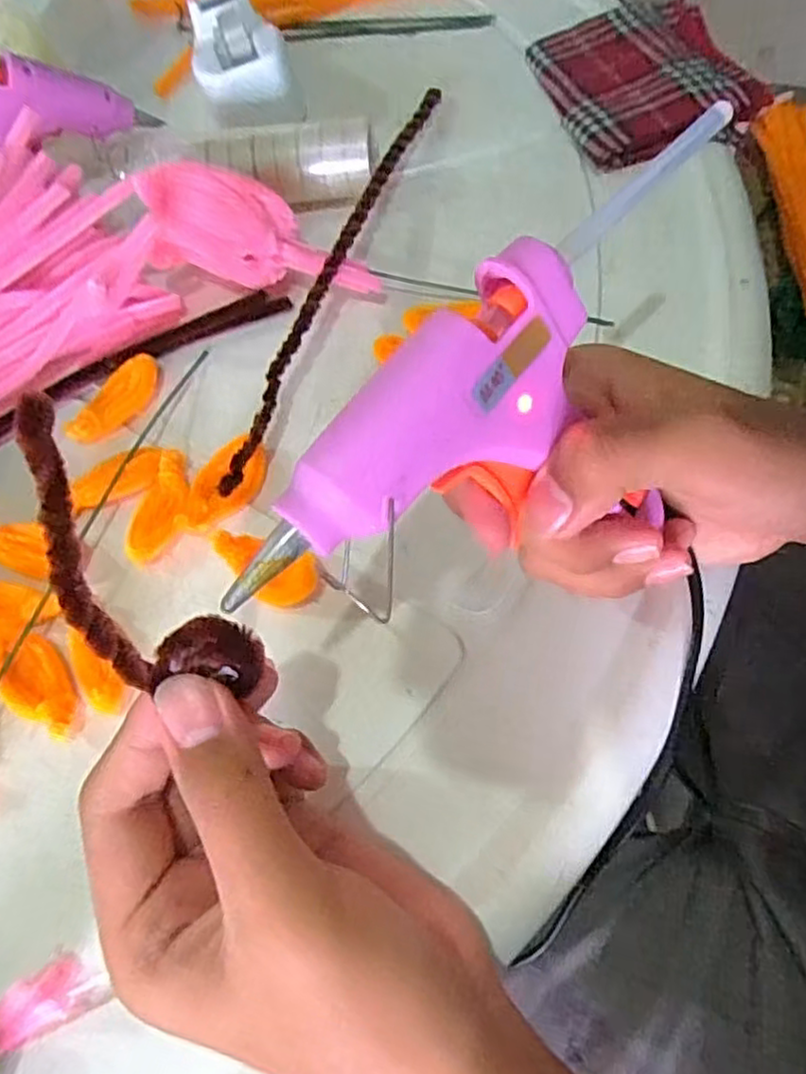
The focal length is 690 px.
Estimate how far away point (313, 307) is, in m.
0.333
